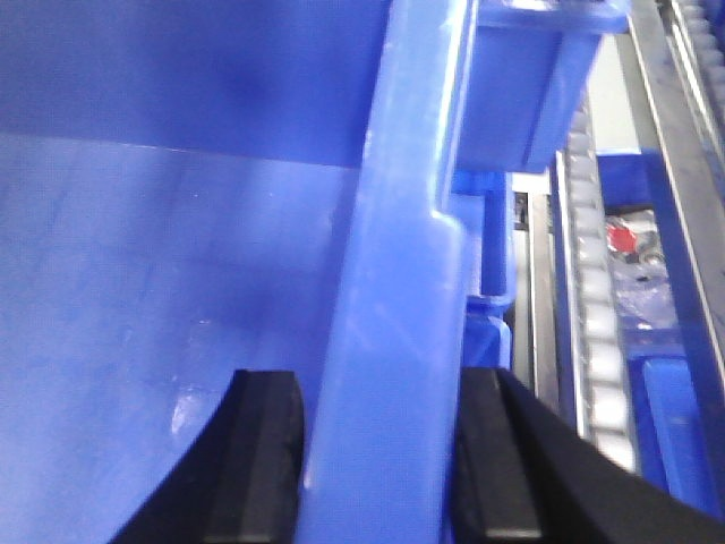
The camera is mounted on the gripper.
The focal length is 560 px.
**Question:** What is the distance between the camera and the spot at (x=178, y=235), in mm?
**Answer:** About 287 millimeters.

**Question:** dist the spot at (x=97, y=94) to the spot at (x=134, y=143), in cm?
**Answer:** Roughly 3.4 centimeters.

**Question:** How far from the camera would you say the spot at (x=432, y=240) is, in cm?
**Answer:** Close to 10.3 centimeters.

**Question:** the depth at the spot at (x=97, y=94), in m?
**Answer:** 0.280 meters or so.

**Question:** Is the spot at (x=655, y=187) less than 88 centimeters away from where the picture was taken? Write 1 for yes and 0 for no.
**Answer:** 1

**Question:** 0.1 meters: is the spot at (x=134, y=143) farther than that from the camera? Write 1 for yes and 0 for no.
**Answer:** 1

